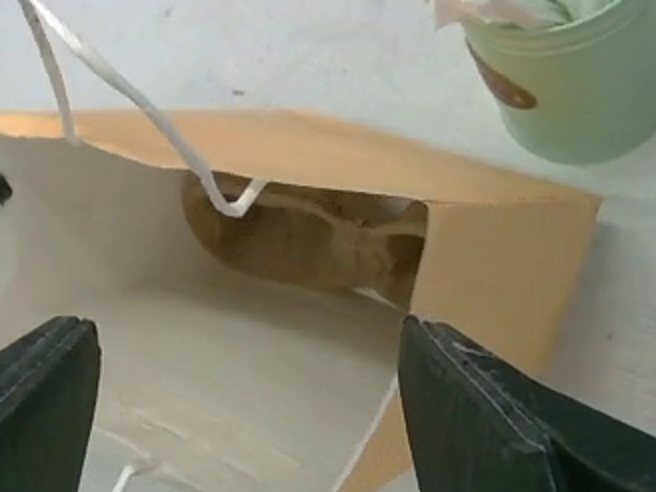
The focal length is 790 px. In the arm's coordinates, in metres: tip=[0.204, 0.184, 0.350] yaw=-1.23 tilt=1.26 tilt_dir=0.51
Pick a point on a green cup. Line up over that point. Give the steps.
Green cup: at (585, 87)
Spot straight below the gripper: (527, 425)
Gap right in the picture ≈ 0.060 m
Gap up in the picture ≈ 0.160 m
Picture right, in the arm's axes = (cos(yaw), sin(yaw)) = (cos(-1.23), sin(-1.23)) = (0.334, -0.942)
Picture up, in the arm's axes = (-sin(yaw), cos(yaw)) = (0.942, 0.334)
Move = gap right · picture right + gap up · picture up = 0.060 · (0.334, -0.942) + 0.160 · (0.942, 0.334) = (0.171, -0.003) m
Target = tip + move = (0.204, 0.184) + (0.171, -0.003) = (0.375, 0.181) m
Length of the move = √(0.171² + (-0.003)²) = 0.171 m
Lined up already (within 0.02 m)? 0.171 ≥ 0.02, so no
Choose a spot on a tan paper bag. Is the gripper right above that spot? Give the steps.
Tan paper bag: at (181, 307)
Spot straight below the gripper: (527, 425)
Gap right in the picture ≈ -0.160 m
Gap up in the picture ≈ 0.061 m
Picture right, in the arm's axes = (cos(yaw), sin(yaw)) = (cos(-1.23), sin(-1.23)) = (0.334, -0.942)
Picture up, in the arm's axes = (-sin(yaw), cos(yaw)) = (0.942, 0.334)
Move = gap right · picture right + gap up · picture up = -0.160 · (0.334, -0.942) + 0.061 · (0.942, 0.334) = (0.004, 0.171) m
Target = tip + move = (0.204, 0.184) + (0.004, 0.171) = (0.208, 0.355) m
Length of the move = √(0.004² + 0.171²) = 0.171 m
Lined up (within 0.02 m)? 0.171 ≥ 0.02, so no
